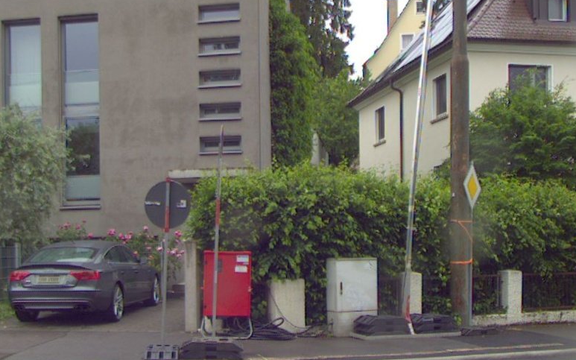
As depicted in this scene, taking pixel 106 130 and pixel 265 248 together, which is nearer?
pixel 265 248

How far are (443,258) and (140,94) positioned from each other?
965 cm

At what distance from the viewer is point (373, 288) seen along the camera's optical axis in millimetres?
12777

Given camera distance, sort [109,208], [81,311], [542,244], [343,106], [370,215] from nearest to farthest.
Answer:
[370,215]
[81,311]
[542,244]
[109,208]
[343,106]

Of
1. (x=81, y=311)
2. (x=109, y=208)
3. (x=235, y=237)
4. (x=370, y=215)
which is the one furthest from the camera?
(x=109, y=208)

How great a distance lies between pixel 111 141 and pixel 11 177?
4.65 meters

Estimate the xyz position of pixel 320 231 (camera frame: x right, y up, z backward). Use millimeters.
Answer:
(521, -816, -12063)

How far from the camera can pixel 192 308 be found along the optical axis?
11.5 m

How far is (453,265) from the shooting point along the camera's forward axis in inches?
517

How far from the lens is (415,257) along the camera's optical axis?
13.3 meters

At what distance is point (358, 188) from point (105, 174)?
8.89 meters

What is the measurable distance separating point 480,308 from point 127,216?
31.4ft

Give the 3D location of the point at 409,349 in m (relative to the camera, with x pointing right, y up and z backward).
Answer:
(1.65, -2.24, -10.00)

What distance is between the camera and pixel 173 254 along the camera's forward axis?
678 inches

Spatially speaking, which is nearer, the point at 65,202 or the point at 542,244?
the point at 542,244

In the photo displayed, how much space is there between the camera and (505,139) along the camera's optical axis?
19.7 m

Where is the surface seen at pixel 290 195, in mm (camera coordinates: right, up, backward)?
(27, -247, -12009)

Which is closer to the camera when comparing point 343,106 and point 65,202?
point 65,202

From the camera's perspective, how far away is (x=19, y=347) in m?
9.58

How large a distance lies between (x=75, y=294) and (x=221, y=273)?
264 centimetres

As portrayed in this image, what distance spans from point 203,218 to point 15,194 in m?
5.30

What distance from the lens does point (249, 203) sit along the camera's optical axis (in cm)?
1191

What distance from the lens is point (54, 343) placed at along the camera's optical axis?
32.3ft
